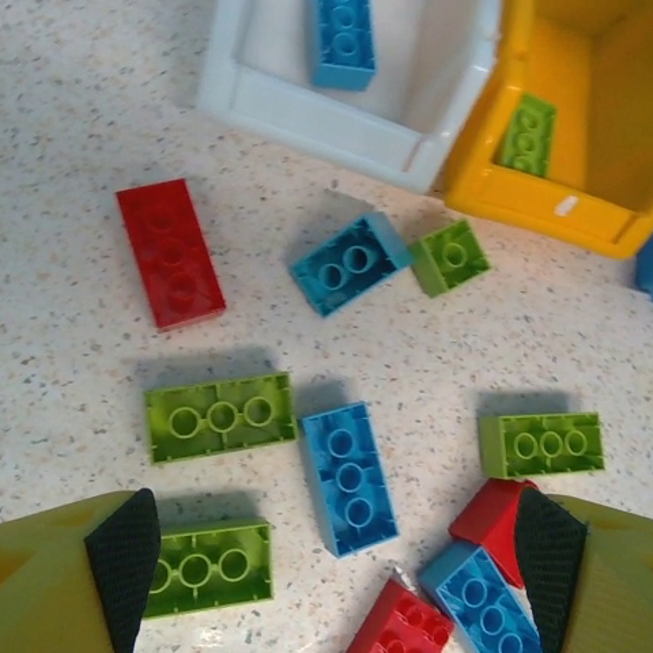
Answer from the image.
1. Which would survive longer if the image were gradually cropped from the left: the blue brick at x=340, y=456 or the green brick at x=523, y=445?
the green brick
2. To get rid of the green brick at x=523, y=445 with a single half-width crop, which side should I cut away, left or right?
right
3. Which vertical edge of the frame is the closest one to the yellow bin at x=619, y=64, right or left?
right
